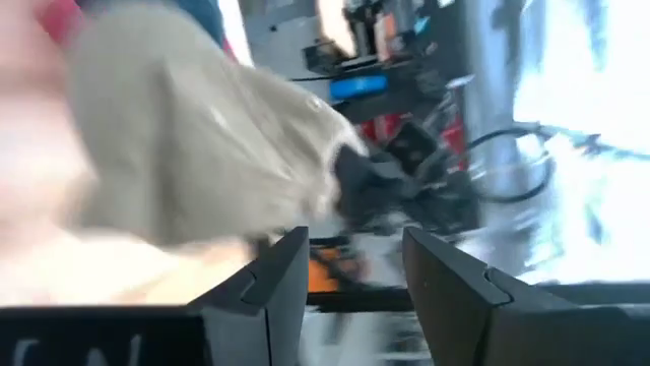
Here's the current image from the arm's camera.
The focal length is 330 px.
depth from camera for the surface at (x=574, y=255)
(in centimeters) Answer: 344.8 centimeters.
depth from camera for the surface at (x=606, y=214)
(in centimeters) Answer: 330.9 centimeters.
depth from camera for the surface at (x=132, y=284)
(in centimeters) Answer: 43.4 centimeters.
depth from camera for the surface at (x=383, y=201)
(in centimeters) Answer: 27.2 centimeters.
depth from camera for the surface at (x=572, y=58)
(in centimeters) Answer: 349.4 centimeters.
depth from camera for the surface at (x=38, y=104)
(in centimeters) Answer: 35.4 centimeters.
